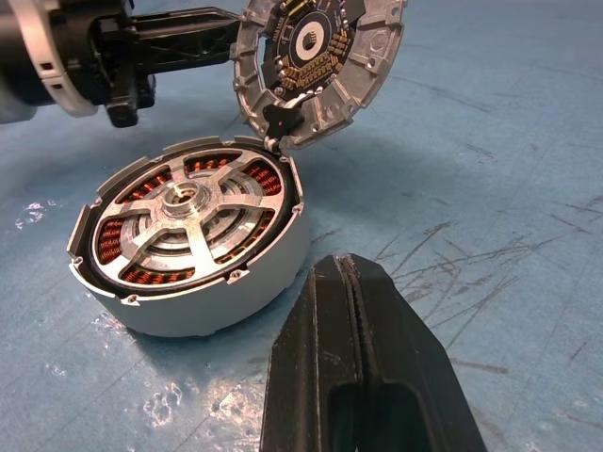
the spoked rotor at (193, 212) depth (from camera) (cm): 14.6
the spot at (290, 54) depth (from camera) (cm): 17.0
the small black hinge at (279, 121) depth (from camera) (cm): 16.7
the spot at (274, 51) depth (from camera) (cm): 17.7
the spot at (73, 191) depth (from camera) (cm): 22.8
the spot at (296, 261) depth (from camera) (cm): 14.5
